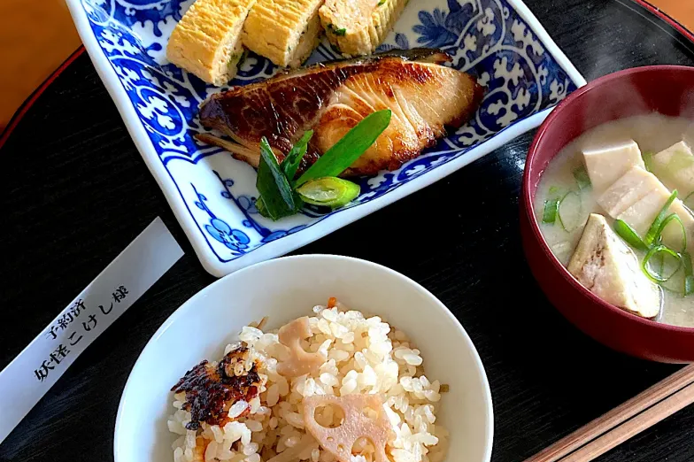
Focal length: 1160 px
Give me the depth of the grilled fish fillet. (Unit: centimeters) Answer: 42.9 cm
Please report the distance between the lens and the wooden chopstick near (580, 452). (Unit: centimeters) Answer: 38.0 cm
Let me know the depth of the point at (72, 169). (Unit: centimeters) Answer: 43.0 cm
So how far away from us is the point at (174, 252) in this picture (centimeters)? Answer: 41.1 cm
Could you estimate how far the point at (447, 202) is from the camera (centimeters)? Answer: 42.8 cm
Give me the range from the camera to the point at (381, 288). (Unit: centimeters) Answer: 37.7 cm
